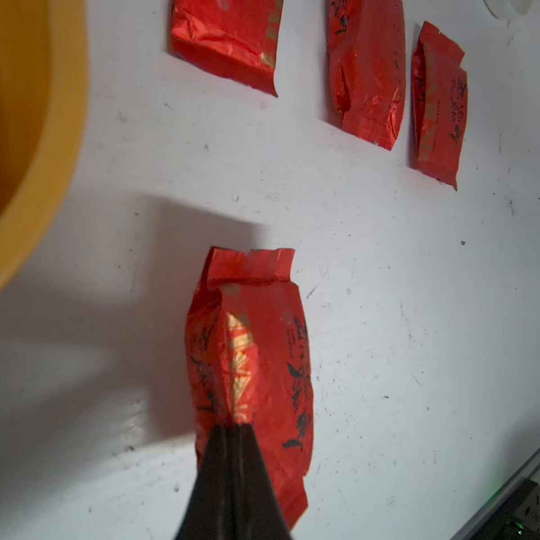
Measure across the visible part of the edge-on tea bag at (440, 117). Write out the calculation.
Real size ~ 10.6 cm
Opposite edges: (440, 32), (440, 180)
Apparent size = 180 - 32 = 148 px
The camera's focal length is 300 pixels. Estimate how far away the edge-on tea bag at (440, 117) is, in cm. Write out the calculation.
Distance from the camera = focal length * real size / apparent size = 300 * 10.6 / 148 = 21.5 cm
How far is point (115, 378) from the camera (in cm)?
11.6
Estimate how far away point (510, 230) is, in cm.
33.4
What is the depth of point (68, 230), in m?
0.107
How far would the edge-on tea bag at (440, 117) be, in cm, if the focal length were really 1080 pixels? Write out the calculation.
Distance from the camera = focal length * real size / apparent size = 1080 * 10.6 / 148 = 77.4 cm
